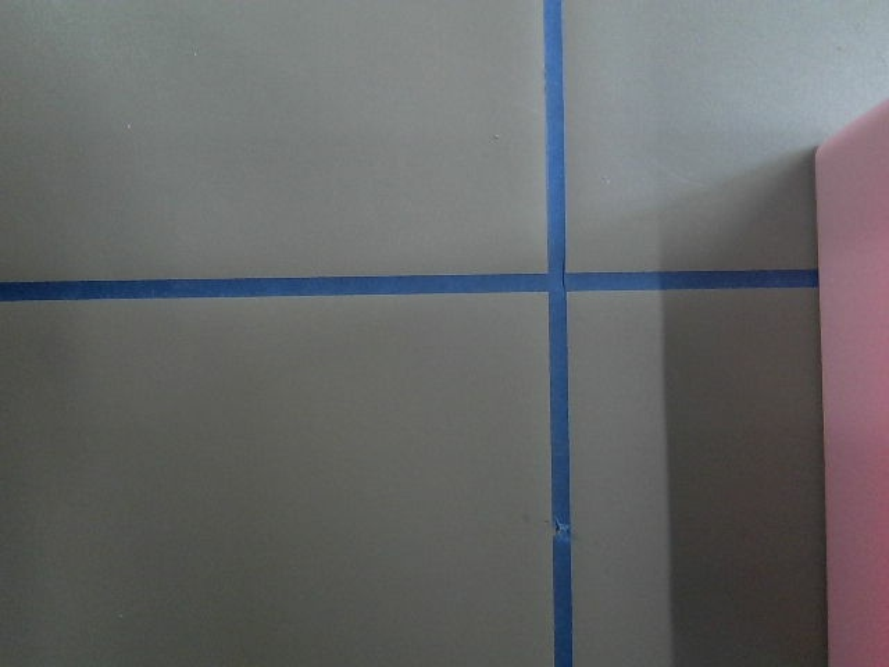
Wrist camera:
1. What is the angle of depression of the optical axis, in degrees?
89°.
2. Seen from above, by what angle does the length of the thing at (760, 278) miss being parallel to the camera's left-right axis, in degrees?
0°.
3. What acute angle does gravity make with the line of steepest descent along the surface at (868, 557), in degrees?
6°.
